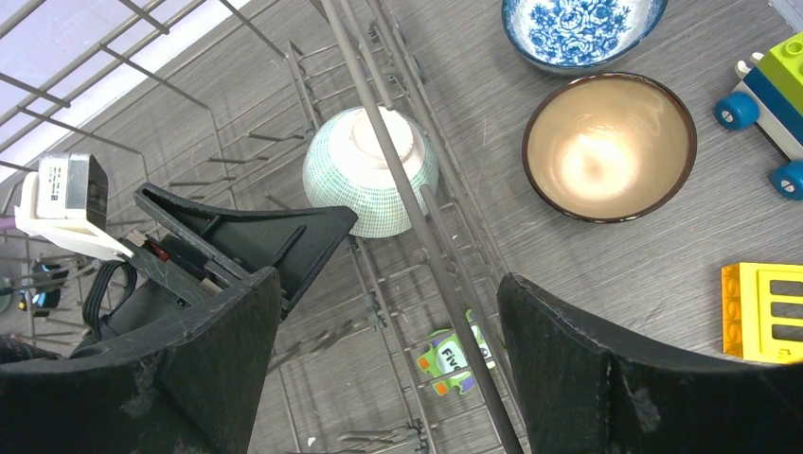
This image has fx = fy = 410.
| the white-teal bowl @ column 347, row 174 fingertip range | 15.7 cm |
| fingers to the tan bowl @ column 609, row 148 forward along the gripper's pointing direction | 17.9 cm |
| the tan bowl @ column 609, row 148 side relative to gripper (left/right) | Right |
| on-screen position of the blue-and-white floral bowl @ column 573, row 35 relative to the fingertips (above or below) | Above |
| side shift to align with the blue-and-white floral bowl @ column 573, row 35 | 15.9 cm to the right |
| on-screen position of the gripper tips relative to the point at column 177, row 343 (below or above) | Above |
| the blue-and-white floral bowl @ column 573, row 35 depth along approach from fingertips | 27.8 cm |
